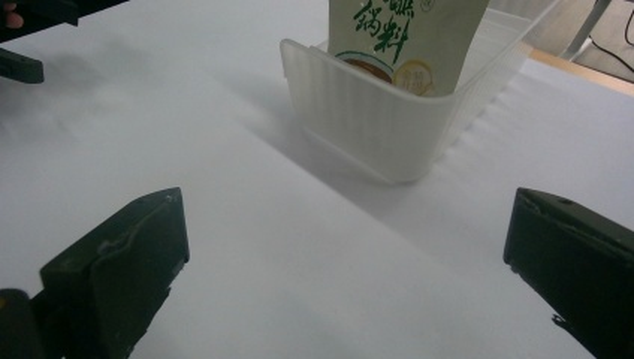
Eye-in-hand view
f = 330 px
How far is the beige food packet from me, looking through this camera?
21.2 centimeters

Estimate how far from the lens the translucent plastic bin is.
20.8 centimeters

